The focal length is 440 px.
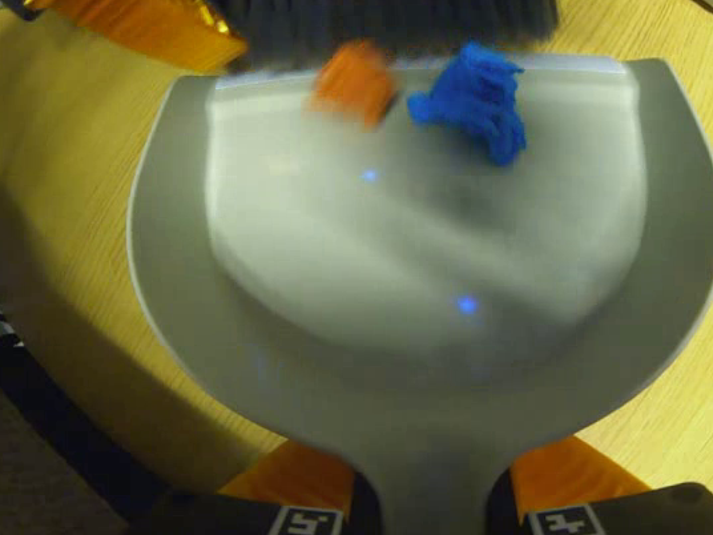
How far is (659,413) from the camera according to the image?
0.147m

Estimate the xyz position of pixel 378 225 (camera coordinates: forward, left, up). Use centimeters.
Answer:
(16.3, -0.8, 1.8)

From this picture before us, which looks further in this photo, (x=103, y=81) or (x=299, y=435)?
(x=103, y=81)

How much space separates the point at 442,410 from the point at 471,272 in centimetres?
6.0

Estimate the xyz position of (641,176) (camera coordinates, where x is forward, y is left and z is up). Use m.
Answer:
(0.139, -0.113, 0.039)

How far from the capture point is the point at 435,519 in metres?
0.085

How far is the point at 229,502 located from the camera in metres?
0.080

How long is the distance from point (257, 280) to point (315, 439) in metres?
0.079

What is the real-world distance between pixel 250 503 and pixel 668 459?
18.8 cm

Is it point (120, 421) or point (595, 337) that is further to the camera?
point (120, 421)

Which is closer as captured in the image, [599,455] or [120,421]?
[599,455]

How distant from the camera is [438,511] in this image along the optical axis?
0.087m

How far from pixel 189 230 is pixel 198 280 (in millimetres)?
24

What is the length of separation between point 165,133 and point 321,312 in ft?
0.335

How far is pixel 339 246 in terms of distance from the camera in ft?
0.541

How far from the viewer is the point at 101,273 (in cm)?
21.0

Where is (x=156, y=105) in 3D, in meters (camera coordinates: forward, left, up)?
(0.204, 0.117, 0.096)

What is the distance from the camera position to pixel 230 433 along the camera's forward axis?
0.188 meters

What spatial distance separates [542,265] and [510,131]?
5.9cm

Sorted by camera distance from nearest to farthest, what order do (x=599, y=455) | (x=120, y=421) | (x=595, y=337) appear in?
(x=599, y=455) → (x=595, y=337) → (x=120, y=421)

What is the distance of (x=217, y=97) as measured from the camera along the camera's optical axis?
171 millimetres

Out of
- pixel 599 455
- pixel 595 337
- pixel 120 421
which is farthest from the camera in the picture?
pixel 120 421

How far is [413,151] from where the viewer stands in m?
0.161
